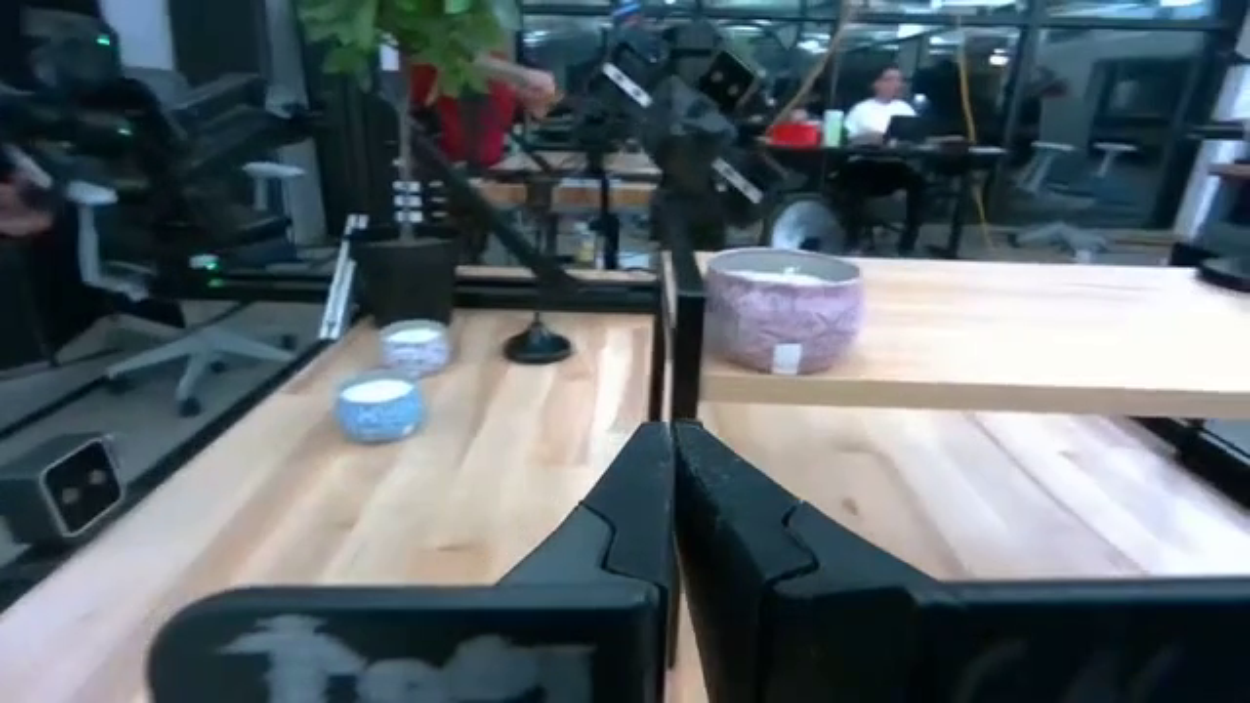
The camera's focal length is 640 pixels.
Prompt: Ignore everything else; how wide is the small patterned candle cup located at (379, 407)? No need to be exact. Say it as you would aloud.
Response: sixty millimetres

Prompt: Which one is less deep in the scene, the small patterned candle cup located at (379, 407) or the small patterned bowl located at (784, 293)?
Response: the small patterned bowl

Prompt: How far is it from the small patterned candle cup located at (379, 407) over to the small patterned bowl located at (784, 293)? No need to be exact. Say it as you would aloud.
Response: three hundred thirty-five millimetres

